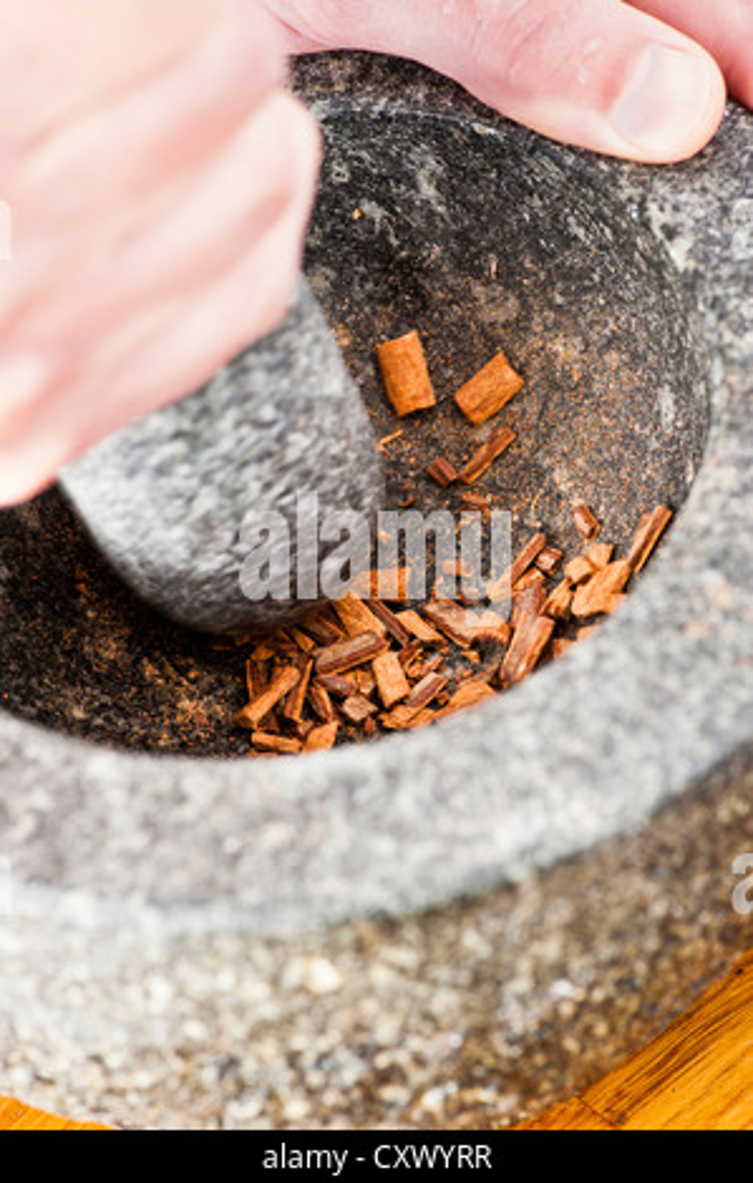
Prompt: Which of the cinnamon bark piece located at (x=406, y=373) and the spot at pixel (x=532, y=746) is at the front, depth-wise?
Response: Going with the spot at pixel (x=532, y=746).

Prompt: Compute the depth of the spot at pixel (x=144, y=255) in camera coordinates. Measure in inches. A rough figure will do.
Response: 10 inches, roughly.

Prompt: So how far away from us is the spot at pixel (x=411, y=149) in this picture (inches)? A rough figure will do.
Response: Looks like 14 inches.

